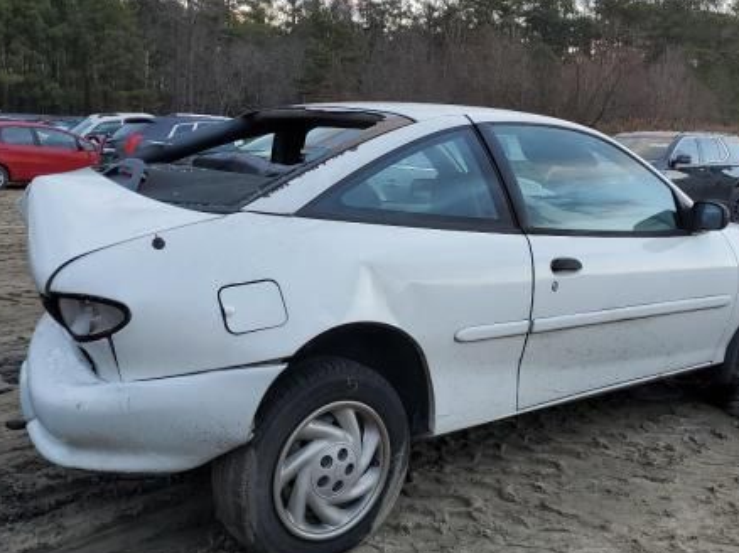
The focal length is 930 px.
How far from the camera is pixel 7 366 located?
5637mm

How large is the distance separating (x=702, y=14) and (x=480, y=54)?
119 ft

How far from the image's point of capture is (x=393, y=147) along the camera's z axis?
351 cm

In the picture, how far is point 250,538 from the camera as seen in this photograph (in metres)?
3.04

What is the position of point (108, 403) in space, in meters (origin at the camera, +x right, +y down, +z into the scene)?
(-0.81, 0.40, 2.87)

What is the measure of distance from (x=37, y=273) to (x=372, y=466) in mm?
1343

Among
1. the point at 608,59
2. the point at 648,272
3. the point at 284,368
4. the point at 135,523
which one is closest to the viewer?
the point at 284,368

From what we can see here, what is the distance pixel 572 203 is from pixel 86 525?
7.92 feet

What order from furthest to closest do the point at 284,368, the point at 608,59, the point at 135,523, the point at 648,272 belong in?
the point at 608,59
the point at 648,272
the point at 135,523
the point at 284,368

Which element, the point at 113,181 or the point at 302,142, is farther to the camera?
the point at 302,142

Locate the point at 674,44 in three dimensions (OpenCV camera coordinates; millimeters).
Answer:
(20752, -15793, 63943)

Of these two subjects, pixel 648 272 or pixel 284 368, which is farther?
pixel 648 272

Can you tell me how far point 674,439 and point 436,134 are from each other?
2046mm

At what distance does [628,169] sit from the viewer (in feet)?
14.6

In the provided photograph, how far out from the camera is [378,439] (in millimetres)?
3331

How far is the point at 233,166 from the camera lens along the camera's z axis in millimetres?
3969

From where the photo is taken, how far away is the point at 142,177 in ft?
12.1

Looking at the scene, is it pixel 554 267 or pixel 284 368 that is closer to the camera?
pixel 284 368

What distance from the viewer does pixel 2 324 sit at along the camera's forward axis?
269 inches

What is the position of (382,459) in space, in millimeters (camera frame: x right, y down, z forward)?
(46, 666, 3348)

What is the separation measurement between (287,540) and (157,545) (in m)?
0.57

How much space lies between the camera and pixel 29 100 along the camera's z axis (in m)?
53.9

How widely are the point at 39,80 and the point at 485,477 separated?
180ft
